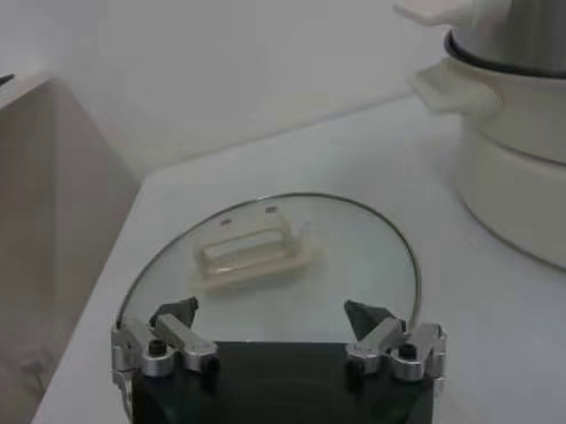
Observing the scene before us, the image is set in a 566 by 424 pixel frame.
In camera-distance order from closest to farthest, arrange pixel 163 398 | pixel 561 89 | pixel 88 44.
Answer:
pixel 163 398
pixel 561 89
pixel 88 44

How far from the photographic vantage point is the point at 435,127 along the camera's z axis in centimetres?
51.1

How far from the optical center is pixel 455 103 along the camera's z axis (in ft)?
0.89

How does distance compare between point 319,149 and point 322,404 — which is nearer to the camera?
point 322,404

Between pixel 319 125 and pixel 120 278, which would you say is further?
pixel 319 125

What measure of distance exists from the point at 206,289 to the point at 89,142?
41.4 cm

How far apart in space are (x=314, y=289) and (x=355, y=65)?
1.262 feet

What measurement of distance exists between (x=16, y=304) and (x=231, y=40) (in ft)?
2.51

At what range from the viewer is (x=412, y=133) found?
51.4 centimetres

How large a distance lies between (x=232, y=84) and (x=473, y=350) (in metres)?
0.48

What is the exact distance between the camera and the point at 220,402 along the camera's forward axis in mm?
123

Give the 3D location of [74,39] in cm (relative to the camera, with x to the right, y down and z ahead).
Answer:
(-30.9, -25.5, 53.9)

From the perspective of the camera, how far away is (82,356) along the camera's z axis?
1.153 feet

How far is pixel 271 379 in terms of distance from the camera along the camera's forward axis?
0.14 m

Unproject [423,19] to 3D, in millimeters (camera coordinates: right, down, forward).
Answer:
(85, -118, 237)

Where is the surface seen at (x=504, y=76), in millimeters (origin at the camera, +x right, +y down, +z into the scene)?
(137, -84, 244)

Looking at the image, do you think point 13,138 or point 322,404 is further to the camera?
point 13,138

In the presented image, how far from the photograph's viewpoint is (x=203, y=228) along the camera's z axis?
1.491 feet

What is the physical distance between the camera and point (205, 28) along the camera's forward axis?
54.1 cm

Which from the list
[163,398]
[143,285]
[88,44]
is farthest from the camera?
[88,44]

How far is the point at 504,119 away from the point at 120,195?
61.8 centimetres

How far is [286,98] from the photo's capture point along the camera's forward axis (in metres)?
0.60

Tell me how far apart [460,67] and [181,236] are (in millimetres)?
336
